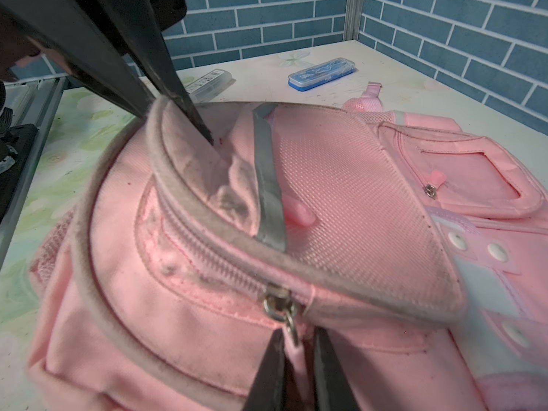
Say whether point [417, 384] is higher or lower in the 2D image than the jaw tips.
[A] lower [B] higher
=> A
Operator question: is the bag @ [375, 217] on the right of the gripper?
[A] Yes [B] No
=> A
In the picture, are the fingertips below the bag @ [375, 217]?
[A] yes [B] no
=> A
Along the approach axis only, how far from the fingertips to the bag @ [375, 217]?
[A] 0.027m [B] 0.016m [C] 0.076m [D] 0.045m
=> D
